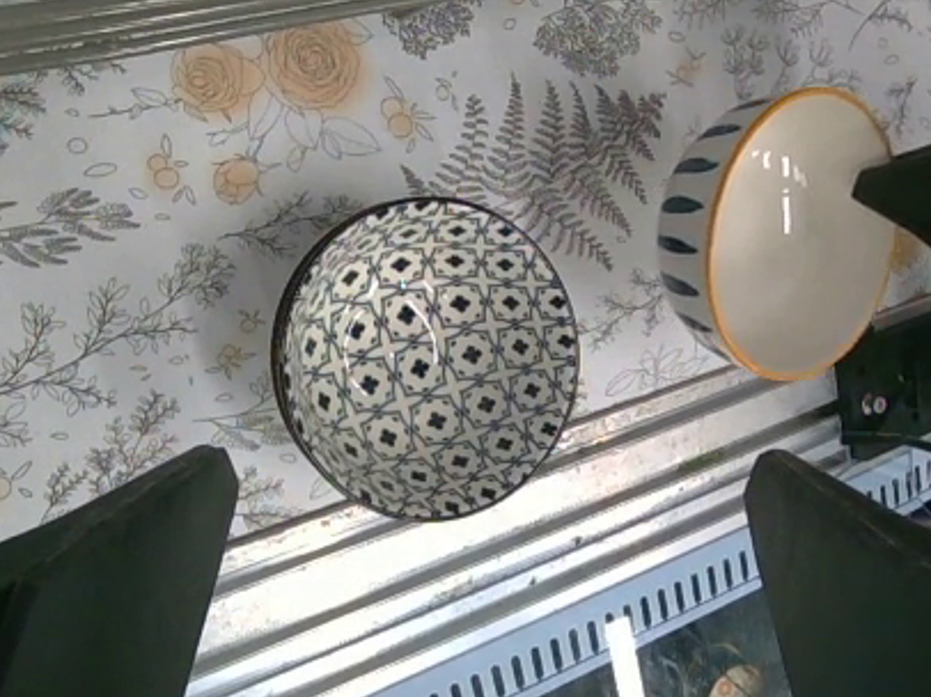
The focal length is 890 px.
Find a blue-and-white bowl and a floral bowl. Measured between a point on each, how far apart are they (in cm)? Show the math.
Blue-and-white bowl: pixel (776, 264), depth ≈ 36.0 cm
Floral bowl: pixel (425, 354), depth ≈ 35.2 cm
Difference across the image ≈ 14.5 cm
Depth difference = 36.0 − 35.2 = 0.8 cm
Total distance = √(difference across the image² + depth difference²) = √(14.5² + 0.8²) = 14.5 cm
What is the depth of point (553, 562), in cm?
43.6
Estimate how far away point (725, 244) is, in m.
0.34
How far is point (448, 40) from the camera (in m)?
0.38
